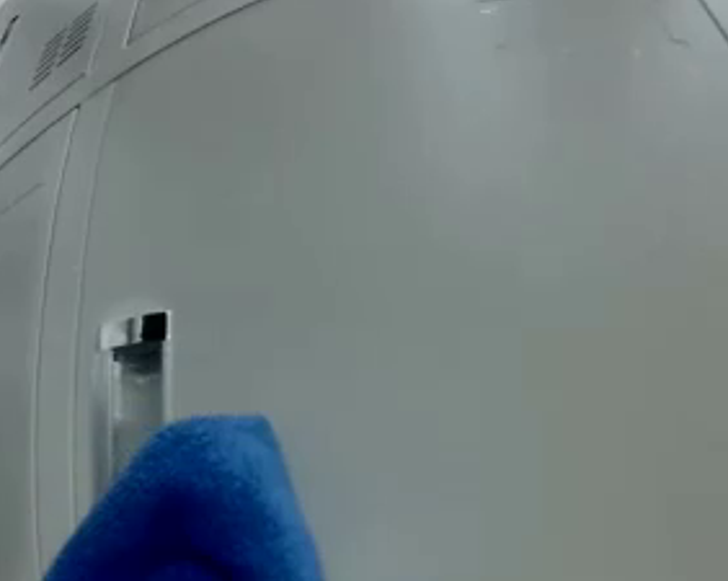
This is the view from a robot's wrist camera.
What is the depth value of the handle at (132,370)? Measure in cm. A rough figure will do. Approx. 13 cm.
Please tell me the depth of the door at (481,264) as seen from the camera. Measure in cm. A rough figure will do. Approx. 11 cm.
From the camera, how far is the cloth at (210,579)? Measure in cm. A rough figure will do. Approx. 7 cm.
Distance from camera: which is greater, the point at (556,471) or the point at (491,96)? The point at (491,96).
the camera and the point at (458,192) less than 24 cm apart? Yes.
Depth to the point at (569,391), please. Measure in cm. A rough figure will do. Approx. 9 cm.
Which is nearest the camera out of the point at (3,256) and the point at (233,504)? The point at (233,504).
